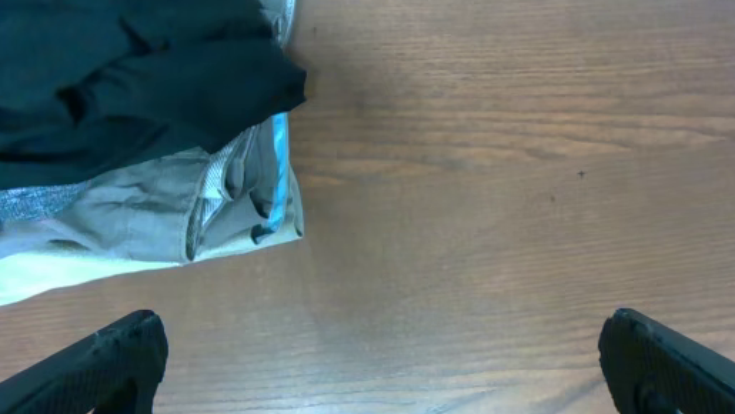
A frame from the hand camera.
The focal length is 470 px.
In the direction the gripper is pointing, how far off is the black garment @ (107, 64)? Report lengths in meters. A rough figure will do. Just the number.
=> 0.19
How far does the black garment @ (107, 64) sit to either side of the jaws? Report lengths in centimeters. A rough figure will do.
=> left by 16
